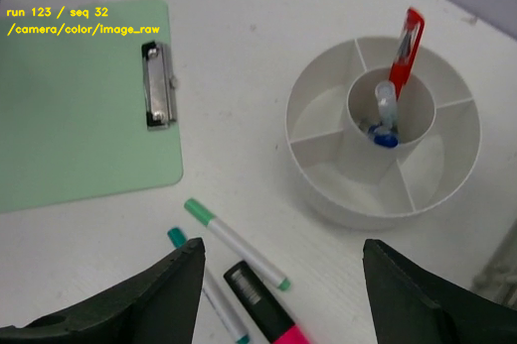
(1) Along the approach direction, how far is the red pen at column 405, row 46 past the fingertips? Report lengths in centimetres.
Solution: Approx. 15.5 centimeters.
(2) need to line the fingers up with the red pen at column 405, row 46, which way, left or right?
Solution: My answer: right.
